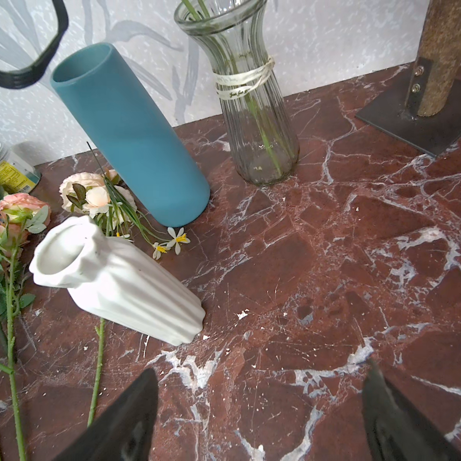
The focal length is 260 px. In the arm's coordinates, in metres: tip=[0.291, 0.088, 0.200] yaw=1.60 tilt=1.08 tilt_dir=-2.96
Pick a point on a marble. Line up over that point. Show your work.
Marble: at (417, 260)
Going straight down, the gripper lands at: (315, 405)
Offset right in the picture ~ 0.129 m
Offset up in the picture ~ 0.130 m
Picture right, in the arm's axes = (cos(yaw), sin(yaw)) = (cos(1.60), sin(1.60)) = (-0.029, 1.000)
Picture up, in the arm's axes = (-sin(yaw), cos(yaw)) = (-1.000, -0.029)
Move = offset right * picture right + offset up * picture up = 0.129 * (-0.029, 1.000) + 0.130 * (-1.000, -0.029) = (-0.134, 0.125) m
Target = tip + move = (0.291, 0.088) + (-0.134, 0.125) = (0.157, 0.213) m
Distance to move = sqrt((-0.134)**2 + 0.125**2) = 0.183 m
Lined up before the move (within 0.02 m)? 0.183 >= 0.02, so no
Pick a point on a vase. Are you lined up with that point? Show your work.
Vase: at (259, 131)
Going straight down, the gripper lands at: (315, 405)
Offset right in the picture ~ -0.029 m
Offset up in the picture ~ 0.278 m
Picture right, in the arm's axes = (cos(yaw), sin(yaw)) = (cos(1.60), sin(1.60)) = (-0.029, 1.000)
Picture up, in the arm's axes = (-sin(yaw), cos(yaw)) = (-1.000, -0.029)
Move = offset right * picture right + offset up * picture up = -0.029 * (-0.029, 1.000) + 0.278 * (-1.000, -0.029) = (-0.277, -0.037) m
Target = tip + move = (0.291, 0.088) + (-0.277, -0.037) = (0.014, 0.051) m
Distance to move = sqrt((-0.277)**2 + (-0.037)**2) = 0.279 m
Lined up (within 0.02 m)? 0.279 >= 0.02, so no
